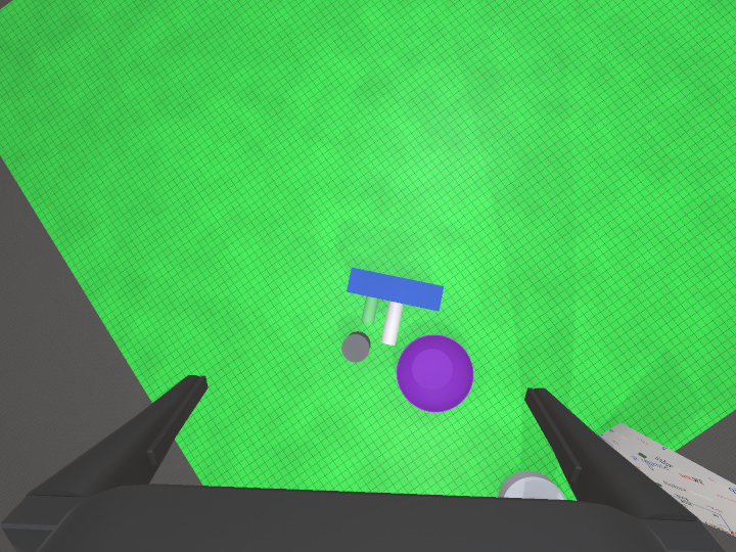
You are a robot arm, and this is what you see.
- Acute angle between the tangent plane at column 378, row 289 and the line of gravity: 90 degrees
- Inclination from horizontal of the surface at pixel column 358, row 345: 0 degrees
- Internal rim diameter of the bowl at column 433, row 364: 4.1 in
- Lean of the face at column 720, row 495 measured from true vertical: 17 degrees
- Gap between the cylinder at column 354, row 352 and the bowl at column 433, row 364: 1.7 in
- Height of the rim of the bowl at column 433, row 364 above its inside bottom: 1.0 in
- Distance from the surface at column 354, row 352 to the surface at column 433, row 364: 4.8 in
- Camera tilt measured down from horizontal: 85 degrees
